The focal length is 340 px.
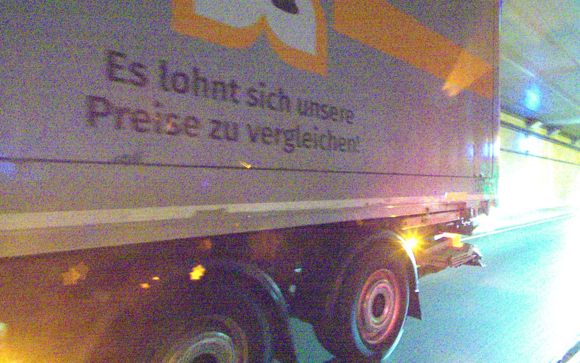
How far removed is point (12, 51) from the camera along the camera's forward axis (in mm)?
1236

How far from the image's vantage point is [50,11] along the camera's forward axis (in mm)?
1275

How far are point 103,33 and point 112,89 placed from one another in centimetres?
22

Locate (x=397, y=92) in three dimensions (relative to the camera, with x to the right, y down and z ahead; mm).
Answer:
(907, -717, 2887)

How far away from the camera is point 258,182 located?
1832mm

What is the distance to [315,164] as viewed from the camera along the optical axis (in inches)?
88.8

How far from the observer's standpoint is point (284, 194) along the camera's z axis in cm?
193

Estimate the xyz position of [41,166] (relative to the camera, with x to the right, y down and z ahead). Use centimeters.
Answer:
(-96, -6, 134)

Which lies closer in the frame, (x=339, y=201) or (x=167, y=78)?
(x=167, y=78)

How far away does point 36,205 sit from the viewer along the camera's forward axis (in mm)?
1289

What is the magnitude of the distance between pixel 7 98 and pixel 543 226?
14820 mm

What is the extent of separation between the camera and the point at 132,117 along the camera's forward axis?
151 centimetres

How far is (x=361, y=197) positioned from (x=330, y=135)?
0.53m

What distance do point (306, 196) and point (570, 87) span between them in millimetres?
13801

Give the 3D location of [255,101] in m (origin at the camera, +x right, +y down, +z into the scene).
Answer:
(-0.19, -0.42, 1.89)

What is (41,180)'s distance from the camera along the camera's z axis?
1.30 meters

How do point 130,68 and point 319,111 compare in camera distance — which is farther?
point 319,111

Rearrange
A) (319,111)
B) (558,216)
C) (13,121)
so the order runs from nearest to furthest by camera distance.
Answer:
(13,121)
(319,111)
(558,216)

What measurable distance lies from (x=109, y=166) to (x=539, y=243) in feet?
33.3

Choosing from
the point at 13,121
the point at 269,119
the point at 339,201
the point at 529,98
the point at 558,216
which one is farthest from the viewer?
the point at 558,216

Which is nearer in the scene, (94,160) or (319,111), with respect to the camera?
(94,160)

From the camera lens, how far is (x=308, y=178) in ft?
7.29

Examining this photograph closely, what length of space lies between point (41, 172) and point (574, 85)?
49.0 ft
